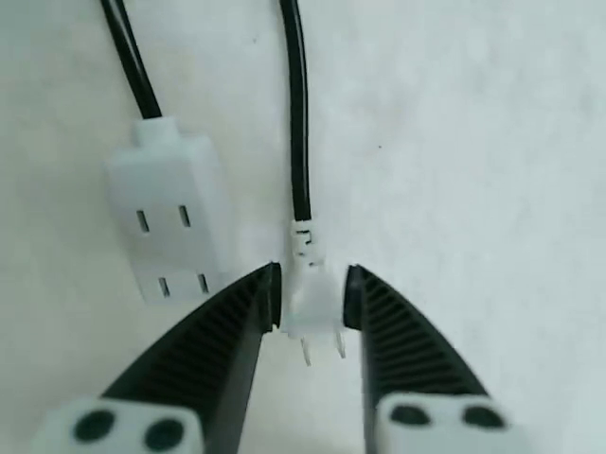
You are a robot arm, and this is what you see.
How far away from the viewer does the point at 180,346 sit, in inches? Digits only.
3.8
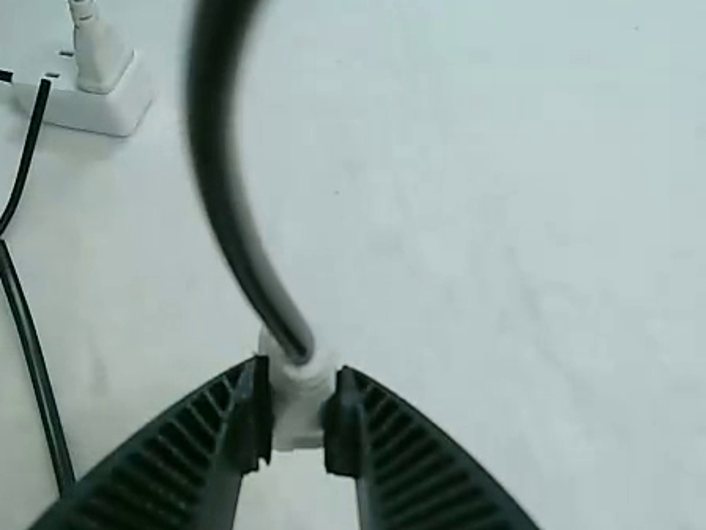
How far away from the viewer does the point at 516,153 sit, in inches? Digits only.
10.8
